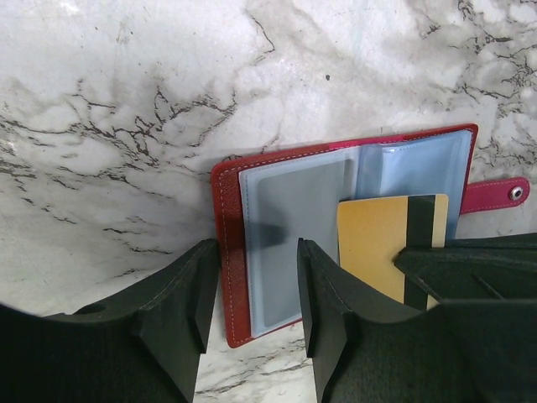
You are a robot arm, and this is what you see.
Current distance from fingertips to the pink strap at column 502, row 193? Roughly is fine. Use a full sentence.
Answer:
The pink strap at column 502, row 193 sits 18 cm from the gripper's fingertips.
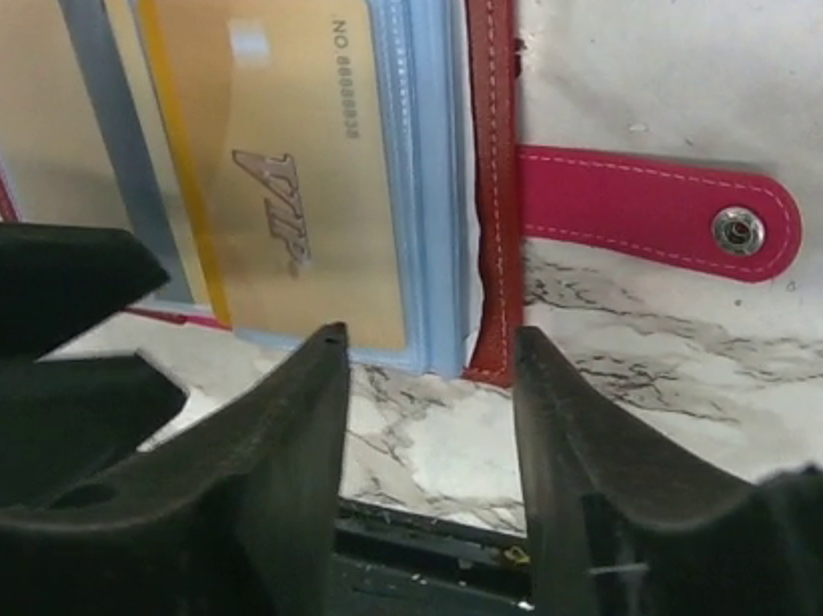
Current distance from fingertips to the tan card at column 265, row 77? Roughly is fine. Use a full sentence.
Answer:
The tan card at column 265, row 77 sits 7 cm from the gripper's fingertips.
